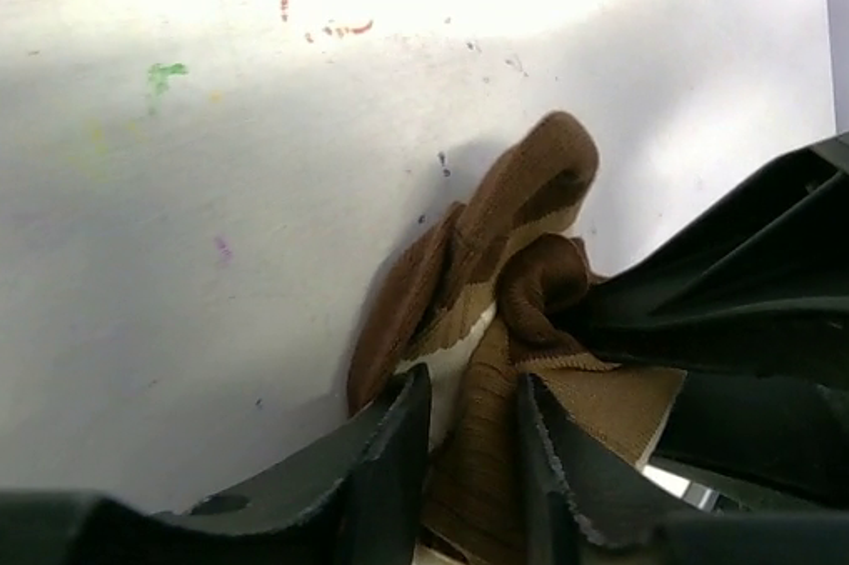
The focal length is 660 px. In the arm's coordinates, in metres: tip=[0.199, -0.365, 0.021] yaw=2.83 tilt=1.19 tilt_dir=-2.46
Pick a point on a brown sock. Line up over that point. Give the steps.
Brown sock: at (464, 304)
Spot straight below the gripper: (466, 384)
Offset right in the picture ≈ 0.000 m
Offset up in the picture ≈ 0.019 m
Picture right, in the arm's axes = (cos(yaw), sin(yaw)) = (cos(2.83), sin(2.83)) = (-0.952, 0.307)
Picture up, in the arm's axes = (-sin(yaw), cos(yaw)) = (-0.307, -0.952)
Move = offset right × picture right + offset up × picture up = 0.000 × (-0.952, 0.307) + 0.019 × (-0.307, -0.952) = (-0.006, -0.018) m
Goal = tip + move = (0.199, -0.365) + (-0.006, -0.018) = (0.193, -0.383) m
Length of the move = √((-0.006)² + (-0.018)²) = 0.019 m
Lined up before moving (within 0.02 m)? 0.019 < 0.02, so yes
